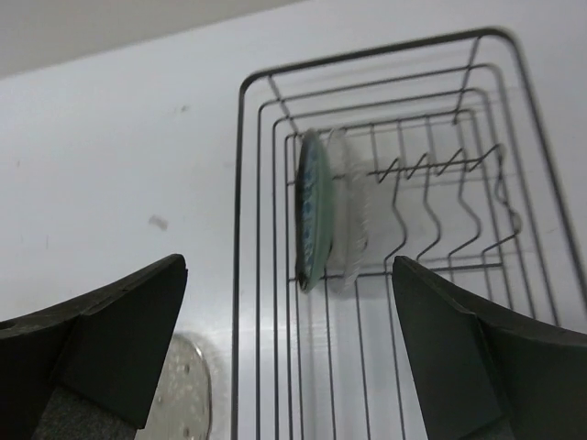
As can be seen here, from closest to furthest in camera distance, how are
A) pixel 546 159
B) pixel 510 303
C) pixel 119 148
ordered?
1. pixel 546 159
2. pixel 510 303
3. pixel 119 148

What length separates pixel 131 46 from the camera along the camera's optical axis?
0.569 m

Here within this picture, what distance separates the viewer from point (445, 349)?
9.4 cm

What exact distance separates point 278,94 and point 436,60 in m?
0.208

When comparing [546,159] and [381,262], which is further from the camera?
[381,262]

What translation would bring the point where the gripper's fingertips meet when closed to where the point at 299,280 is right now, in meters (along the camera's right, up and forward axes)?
(0.004, -0.046, 0.225)

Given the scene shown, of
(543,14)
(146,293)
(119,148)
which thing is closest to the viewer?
(146,293)

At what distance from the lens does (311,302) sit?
384 millimetres

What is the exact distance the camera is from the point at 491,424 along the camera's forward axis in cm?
7.3

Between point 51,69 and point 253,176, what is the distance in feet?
1.442

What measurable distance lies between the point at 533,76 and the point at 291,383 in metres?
0.426

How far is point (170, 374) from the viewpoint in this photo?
15.58 inches

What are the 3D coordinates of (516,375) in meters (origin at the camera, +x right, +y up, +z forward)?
(0.038, -0.028, 0.062)

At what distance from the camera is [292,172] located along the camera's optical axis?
435 mm

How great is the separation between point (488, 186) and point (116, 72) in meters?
0.555

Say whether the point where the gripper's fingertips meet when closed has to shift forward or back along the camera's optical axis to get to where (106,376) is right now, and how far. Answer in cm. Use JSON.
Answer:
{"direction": "back", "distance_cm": 5.8}

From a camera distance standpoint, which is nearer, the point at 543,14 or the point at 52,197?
the point at 543,14

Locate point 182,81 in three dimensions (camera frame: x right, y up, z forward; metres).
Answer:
(-0.174, 0.199, 0.521)

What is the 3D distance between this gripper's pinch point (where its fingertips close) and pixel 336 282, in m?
0.243

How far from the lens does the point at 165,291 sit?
0.128m

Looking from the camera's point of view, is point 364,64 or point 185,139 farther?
point 185,139

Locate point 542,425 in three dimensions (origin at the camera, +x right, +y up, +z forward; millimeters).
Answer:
(41, -35, 60)

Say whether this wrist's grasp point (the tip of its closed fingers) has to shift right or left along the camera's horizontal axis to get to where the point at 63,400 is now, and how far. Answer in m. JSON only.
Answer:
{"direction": "left", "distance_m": 0.044}

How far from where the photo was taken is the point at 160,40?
55.7 cm

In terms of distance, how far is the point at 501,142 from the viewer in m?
0.386

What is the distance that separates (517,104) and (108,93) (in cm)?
56.2

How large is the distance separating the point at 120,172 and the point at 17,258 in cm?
18.7
